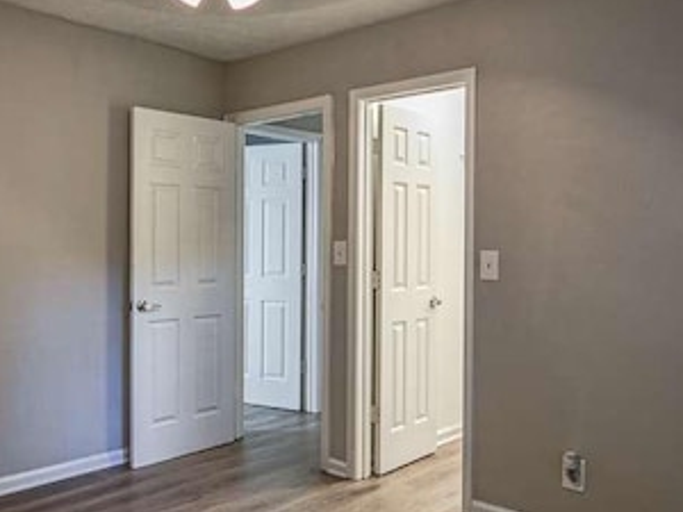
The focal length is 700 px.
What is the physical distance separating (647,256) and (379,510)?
159 centimetres

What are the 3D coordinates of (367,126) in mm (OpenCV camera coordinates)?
(122, -681, 3700)

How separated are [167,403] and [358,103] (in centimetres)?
196

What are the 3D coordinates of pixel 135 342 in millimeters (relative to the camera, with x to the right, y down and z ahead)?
(-1122, 469, 3660)

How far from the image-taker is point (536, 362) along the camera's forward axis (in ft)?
10.1

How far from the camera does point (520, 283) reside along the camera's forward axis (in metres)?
3.12

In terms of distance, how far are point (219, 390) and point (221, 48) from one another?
2032 mm

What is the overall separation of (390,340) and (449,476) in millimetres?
772

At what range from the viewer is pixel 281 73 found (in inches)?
158

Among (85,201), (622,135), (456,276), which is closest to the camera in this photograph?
(622,135)

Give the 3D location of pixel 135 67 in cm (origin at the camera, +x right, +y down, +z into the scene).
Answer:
(-116, -106, 377)

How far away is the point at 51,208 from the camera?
338 centimetres

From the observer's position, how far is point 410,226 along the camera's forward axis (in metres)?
3.97

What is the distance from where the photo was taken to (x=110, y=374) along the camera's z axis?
3.67 m

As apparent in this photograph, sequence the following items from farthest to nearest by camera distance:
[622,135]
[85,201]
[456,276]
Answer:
[456,276], [85,201], [622,135]

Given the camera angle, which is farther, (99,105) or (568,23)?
(99,105)

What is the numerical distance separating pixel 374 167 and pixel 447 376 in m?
1.46

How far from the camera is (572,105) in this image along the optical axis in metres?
2.98

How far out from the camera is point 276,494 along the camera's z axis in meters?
3.39

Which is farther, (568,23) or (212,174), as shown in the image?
(212,174)

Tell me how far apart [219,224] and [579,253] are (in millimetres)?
2064

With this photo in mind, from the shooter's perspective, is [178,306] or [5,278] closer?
[5,278]

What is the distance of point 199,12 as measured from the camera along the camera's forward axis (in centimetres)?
337
